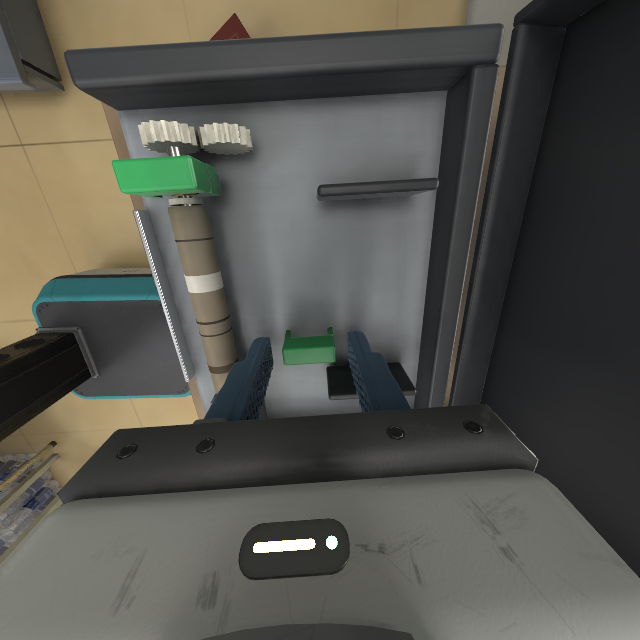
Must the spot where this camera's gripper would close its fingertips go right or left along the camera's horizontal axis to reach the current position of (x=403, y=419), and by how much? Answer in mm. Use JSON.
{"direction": "right", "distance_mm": 30}

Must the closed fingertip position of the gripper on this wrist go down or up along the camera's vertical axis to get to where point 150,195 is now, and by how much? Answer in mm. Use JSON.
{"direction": "up", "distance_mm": 75}

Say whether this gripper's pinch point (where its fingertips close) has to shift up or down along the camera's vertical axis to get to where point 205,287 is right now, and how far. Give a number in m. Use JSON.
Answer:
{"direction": "up", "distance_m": 0.035}

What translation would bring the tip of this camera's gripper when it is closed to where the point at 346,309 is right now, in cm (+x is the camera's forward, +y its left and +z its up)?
(0.6, -2.4, 2.5)

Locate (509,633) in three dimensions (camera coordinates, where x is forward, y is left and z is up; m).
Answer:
(0.034, -0.026, -0.043)

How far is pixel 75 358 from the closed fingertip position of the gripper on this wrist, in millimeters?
943

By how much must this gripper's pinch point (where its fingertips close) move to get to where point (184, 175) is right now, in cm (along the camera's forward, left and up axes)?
(-6.2, 4.8, 7.6)

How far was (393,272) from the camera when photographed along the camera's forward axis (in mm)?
160

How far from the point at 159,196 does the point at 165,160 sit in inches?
1.20

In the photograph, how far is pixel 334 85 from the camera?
0.115m

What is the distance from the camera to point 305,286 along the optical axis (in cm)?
16.3

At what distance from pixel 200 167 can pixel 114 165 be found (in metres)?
0.031

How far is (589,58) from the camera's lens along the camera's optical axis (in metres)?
0.094

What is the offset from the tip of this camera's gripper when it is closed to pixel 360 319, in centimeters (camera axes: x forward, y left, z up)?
(0.9, -3.4, 1.8)

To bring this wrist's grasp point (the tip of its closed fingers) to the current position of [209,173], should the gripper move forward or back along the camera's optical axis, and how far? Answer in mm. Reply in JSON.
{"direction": "back", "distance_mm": 48}

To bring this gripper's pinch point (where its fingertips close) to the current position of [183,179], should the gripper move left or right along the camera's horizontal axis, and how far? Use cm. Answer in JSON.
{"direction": "left", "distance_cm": 4.8}

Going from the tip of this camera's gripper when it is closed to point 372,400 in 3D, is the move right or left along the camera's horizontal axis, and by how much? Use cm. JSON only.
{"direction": "right", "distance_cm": 2.7}

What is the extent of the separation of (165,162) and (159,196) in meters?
0.030

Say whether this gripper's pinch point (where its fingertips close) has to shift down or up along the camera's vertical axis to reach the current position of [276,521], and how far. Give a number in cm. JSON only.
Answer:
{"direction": "down", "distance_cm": 2.0}

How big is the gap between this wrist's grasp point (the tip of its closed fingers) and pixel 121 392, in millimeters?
992
